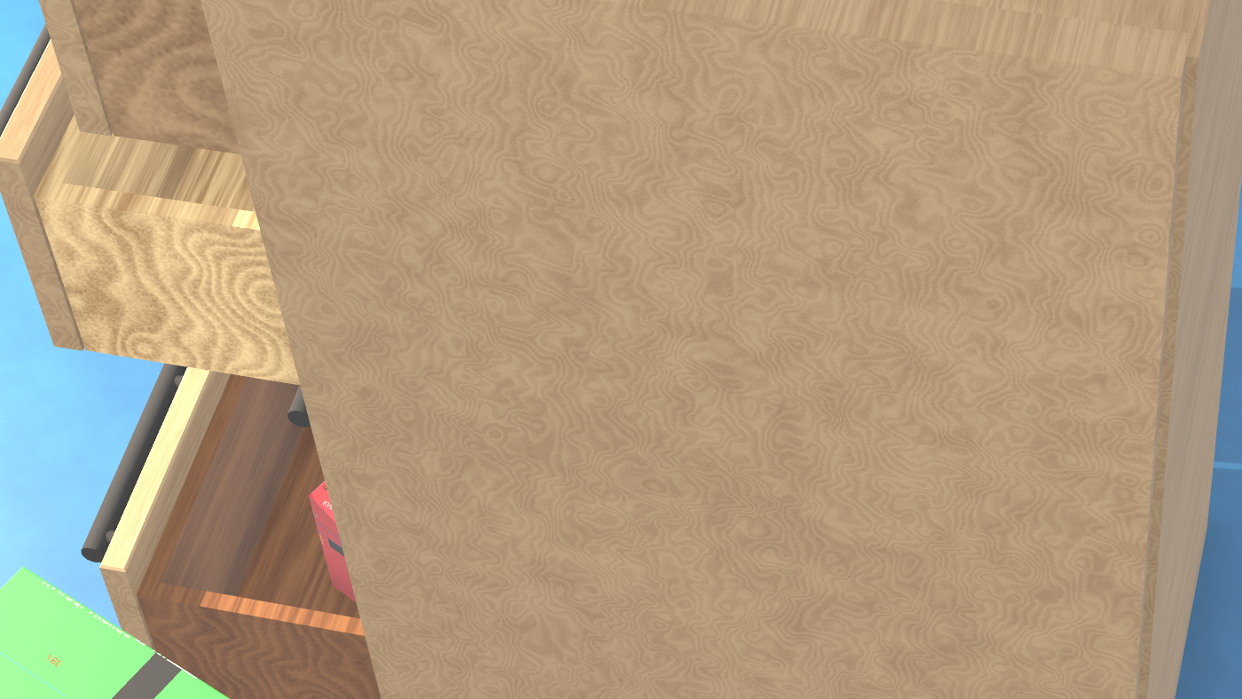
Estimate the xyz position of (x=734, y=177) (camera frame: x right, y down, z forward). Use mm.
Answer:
(36, -54, 1023)

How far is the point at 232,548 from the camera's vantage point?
1.47 m

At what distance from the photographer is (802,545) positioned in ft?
3.85

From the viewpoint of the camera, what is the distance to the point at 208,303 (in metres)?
1.20

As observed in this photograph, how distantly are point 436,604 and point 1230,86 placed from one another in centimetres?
37.3

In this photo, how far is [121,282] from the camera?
1.21m

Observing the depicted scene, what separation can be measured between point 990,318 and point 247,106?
0.25 m

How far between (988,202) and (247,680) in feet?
1.76

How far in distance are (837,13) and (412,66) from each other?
14.3 cm

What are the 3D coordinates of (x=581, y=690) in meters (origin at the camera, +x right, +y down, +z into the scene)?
(-0.016, 0.136, 1.292)

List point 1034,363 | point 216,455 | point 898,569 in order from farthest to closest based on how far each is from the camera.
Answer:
1. point 216,455
2. point 898,569
3. point 1034,363

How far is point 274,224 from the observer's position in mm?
1105

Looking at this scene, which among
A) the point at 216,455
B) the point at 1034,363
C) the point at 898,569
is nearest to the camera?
the point at 1034,363

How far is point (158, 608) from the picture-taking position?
1388 mm

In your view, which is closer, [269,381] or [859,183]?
[859,183]

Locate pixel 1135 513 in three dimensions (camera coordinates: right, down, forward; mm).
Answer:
(176, 56, 1104)

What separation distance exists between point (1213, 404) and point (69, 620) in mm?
482

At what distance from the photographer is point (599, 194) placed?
1.05 m

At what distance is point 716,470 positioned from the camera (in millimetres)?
1150

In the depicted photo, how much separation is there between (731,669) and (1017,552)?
0.511 feet

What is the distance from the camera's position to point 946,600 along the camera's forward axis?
1.18 metres

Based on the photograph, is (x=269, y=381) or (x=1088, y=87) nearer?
(x=1088, y=87)

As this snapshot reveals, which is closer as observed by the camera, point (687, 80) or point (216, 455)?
point (687, 80)
